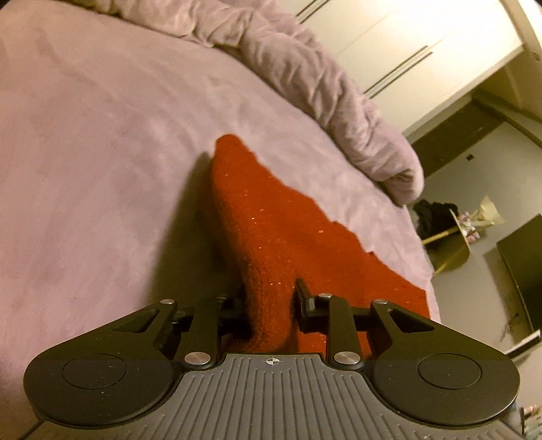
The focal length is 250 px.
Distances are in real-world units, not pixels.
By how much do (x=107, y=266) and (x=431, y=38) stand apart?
7.309 feet

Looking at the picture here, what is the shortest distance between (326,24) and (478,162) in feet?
7.253

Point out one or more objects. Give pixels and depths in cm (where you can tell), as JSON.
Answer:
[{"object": "purple bed", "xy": [85, 135], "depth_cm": 18.0}, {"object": "dark screen", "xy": [522, 271]}, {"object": "yellow stand", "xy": [451, 237], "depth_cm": 191.7}]

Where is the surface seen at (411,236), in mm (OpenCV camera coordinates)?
(501, 43, 815)

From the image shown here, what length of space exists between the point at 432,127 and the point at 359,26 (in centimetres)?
245.7

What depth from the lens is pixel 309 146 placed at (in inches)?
21.88

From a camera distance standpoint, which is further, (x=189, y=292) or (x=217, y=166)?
(x=217, y=166)

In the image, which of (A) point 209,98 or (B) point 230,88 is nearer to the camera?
(A) point 209,98

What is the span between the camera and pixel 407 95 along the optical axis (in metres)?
1.600

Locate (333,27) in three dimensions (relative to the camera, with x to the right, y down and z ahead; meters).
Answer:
(0.450, -1.435, 1.393)

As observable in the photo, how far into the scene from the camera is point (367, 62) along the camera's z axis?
1.524 m

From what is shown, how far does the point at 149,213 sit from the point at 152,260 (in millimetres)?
43

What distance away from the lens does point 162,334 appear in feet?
0.239

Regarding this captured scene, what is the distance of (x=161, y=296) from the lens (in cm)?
17.1

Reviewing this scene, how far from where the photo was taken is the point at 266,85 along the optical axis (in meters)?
0.621

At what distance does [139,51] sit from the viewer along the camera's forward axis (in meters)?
0.306

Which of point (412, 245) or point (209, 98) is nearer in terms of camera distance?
point (209, 98)

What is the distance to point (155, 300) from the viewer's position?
0.166 metres
